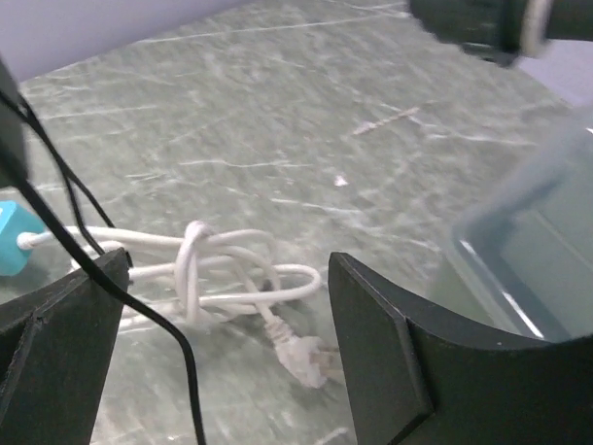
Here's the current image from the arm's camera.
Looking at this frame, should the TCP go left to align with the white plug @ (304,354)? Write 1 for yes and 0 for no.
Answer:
0
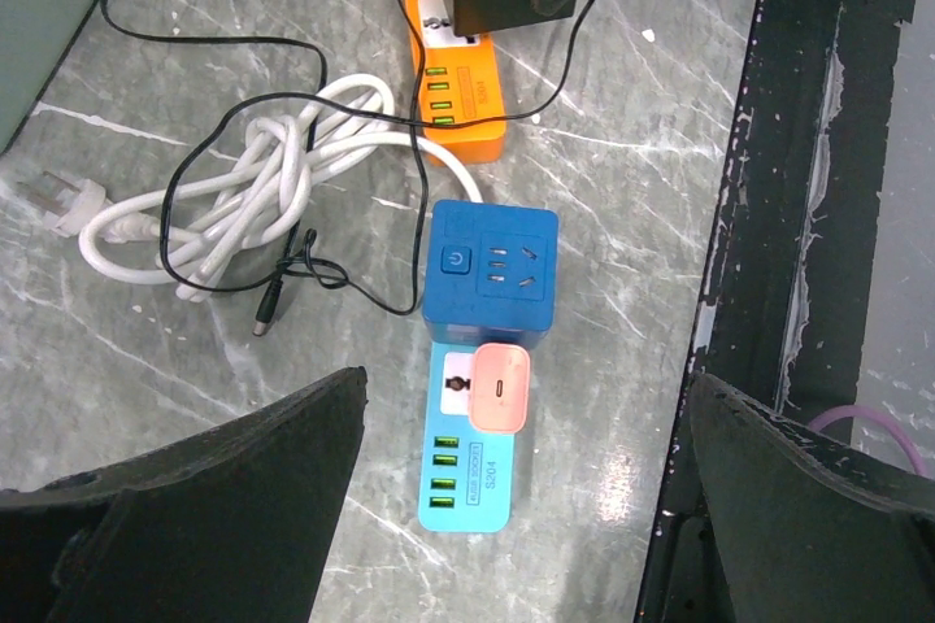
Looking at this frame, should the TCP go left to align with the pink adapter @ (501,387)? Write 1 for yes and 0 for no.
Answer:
1
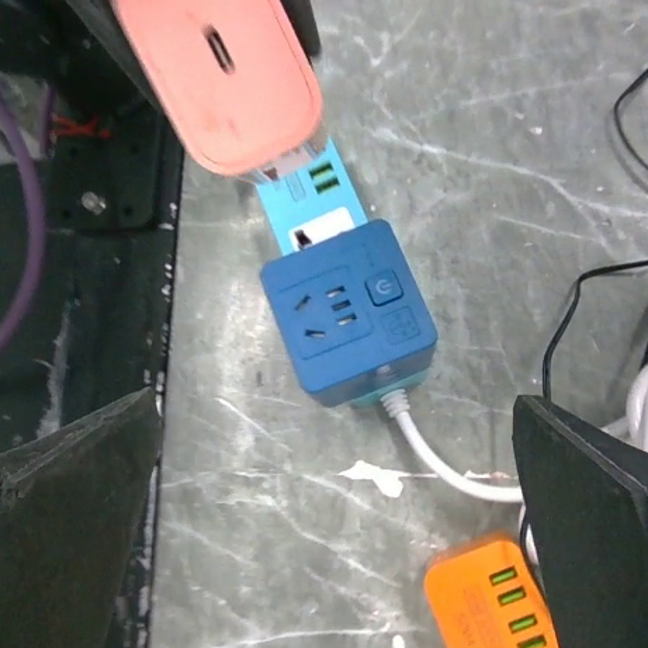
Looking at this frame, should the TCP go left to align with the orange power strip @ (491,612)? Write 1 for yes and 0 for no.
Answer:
0
